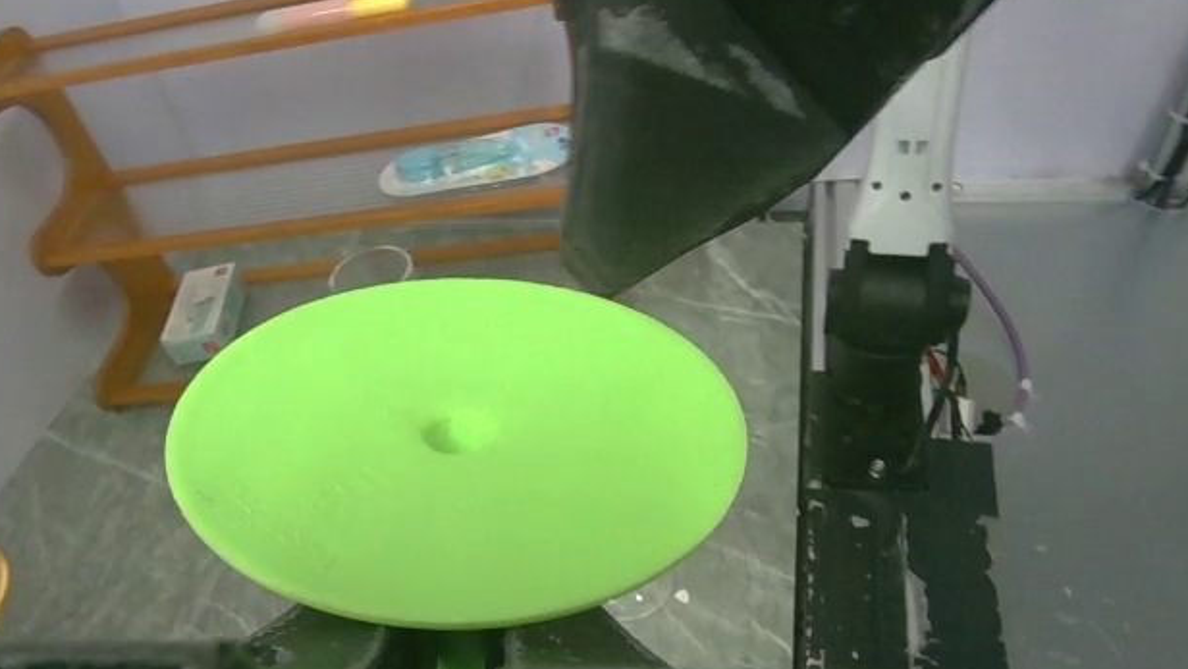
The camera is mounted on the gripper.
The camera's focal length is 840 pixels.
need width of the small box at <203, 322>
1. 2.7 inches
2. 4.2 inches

1.

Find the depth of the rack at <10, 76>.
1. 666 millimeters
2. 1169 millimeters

1.

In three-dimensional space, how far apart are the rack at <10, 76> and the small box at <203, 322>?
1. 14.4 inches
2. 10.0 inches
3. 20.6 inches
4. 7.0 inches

2.

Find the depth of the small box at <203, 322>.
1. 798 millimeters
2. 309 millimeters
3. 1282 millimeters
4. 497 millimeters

1.

